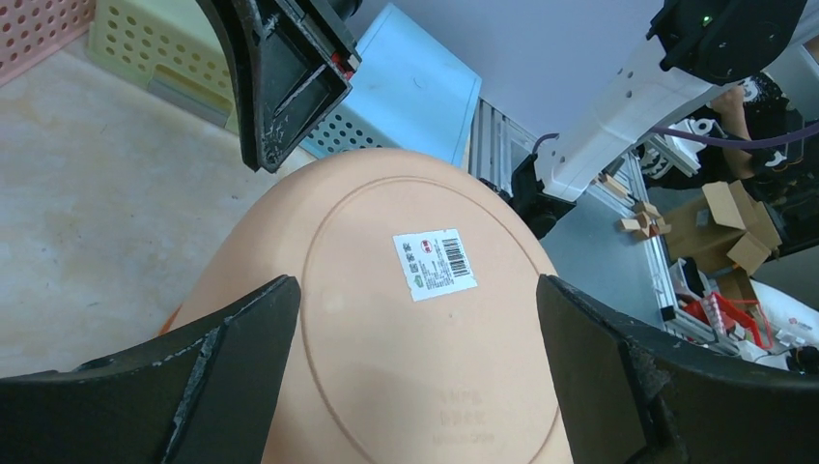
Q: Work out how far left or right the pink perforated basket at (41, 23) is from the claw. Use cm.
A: left 33.1cm
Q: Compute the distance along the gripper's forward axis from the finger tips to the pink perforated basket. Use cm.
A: 29.3cm
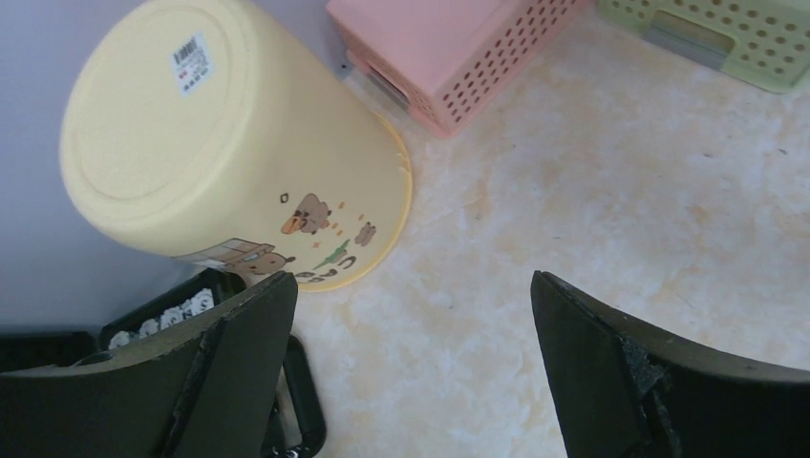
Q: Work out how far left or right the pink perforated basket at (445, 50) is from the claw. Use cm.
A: right 3.3cm
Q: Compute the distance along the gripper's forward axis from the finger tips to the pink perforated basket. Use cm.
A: 31.8cm
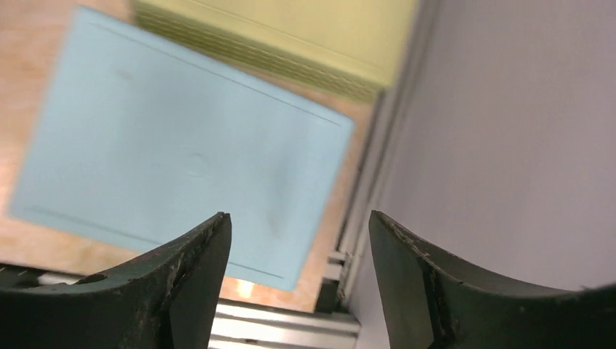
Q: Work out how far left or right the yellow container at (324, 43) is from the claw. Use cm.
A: right 2.0cm
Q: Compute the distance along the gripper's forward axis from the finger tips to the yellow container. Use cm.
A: 21.7cm
